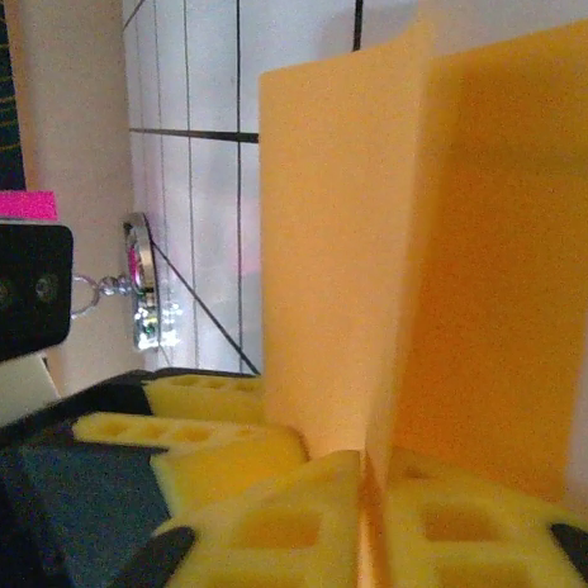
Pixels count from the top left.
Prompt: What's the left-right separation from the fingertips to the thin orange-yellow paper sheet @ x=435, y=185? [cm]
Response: Right 1.3 centimeters

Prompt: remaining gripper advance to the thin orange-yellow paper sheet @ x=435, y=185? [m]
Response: 0.030 meters

